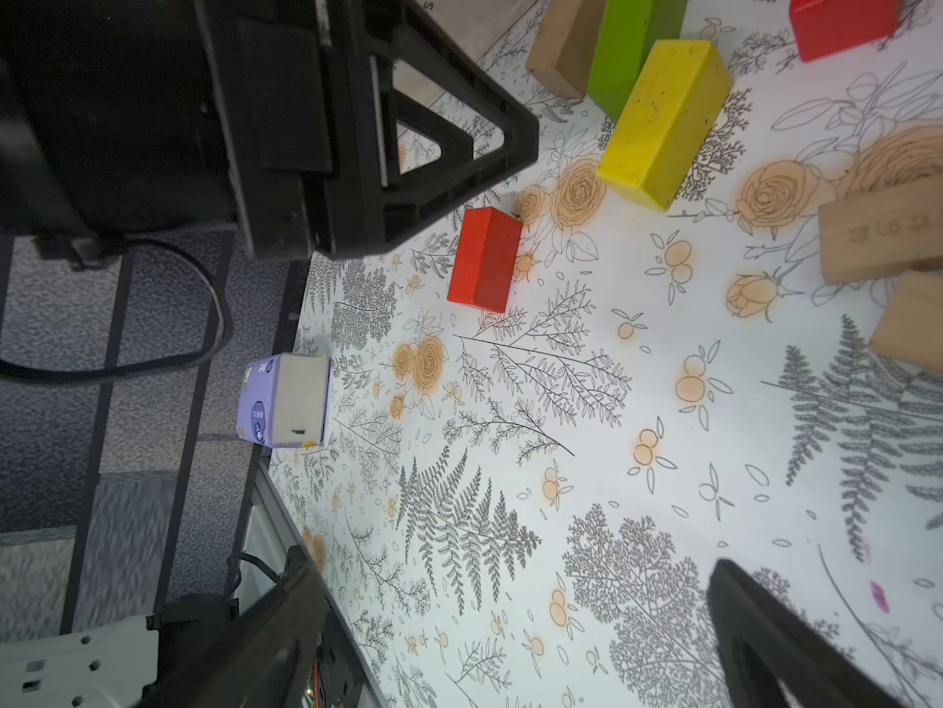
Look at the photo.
Before approaching the red block at pixel (478, 281), the arm must first move 0.022 meters left and 0.015 meters up.
To line the gripper up with the yellow block at pixel (683, 87), it should move 0.073 meters right and 0.108 meters up.
Projected onto the approach axis, the distance from the fingertips to the green block at pixel (640, 23) comes to 0.173 meters.
